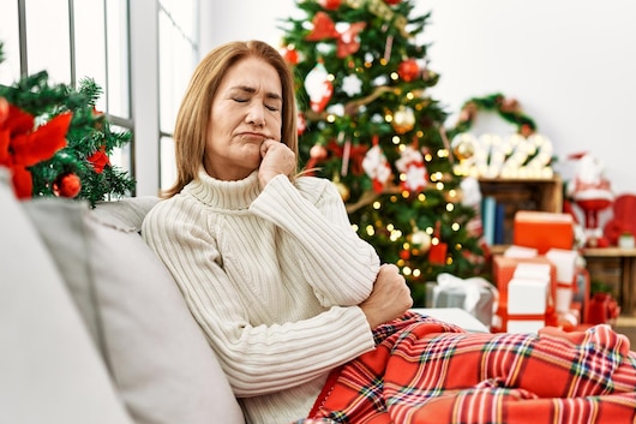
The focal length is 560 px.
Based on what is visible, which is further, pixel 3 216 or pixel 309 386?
pixel 309 386

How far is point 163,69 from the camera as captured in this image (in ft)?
9.61

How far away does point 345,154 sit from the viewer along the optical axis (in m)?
2.87

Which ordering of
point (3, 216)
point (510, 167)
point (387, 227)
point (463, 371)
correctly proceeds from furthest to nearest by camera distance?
point (510, 167)
point (387, 227)
point (463, 371)
point (3, 216)

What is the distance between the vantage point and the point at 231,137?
4.08ft

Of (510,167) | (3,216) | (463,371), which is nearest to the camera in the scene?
(3,216)

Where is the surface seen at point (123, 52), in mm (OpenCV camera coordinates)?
(-825, -675, 2356)

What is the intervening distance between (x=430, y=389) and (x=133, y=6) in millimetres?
2083

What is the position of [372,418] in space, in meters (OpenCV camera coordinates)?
(0.09, 0.34, 0.92)

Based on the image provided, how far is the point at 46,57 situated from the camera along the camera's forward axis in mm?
1621

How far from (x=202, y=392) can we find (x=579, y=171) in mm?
3681

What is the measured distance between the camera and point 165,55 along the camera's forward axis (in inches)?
115

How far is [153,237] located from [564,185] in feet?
11.6

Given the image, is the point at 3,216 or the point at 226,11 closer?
the point at 3,216

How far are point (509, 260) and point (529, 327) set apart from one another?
38 cm

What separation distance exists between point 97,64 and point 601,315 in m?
3.13

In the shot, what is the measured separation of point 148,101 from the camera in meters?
2.46

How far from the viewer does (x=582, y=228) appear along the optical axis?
155 inches

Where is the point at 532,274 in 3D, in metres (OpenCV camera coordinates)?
(1.02, 0.30, 2.70)

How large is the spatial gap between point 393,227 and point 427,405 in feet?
6.94

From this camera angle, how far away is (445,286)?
2722mm

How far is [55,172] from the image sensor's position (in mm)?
854

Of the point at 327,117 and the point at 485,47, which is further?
the point at 485,47
